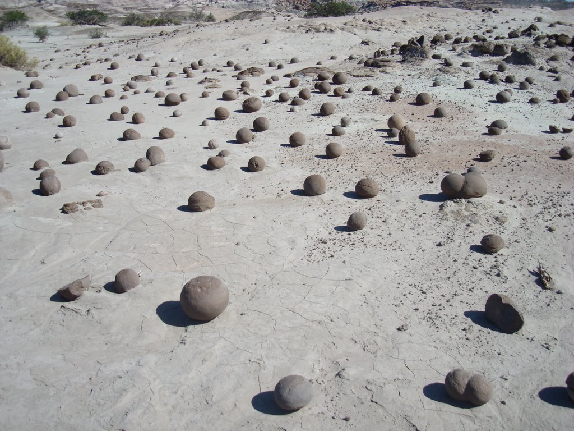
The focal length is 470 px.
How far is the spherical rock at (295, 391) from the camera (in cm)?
379.3
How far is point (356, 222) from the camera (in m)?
6.379
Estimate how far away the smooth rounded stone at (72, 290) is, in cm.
516.8
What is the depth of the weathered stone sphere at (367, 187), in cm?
720.3
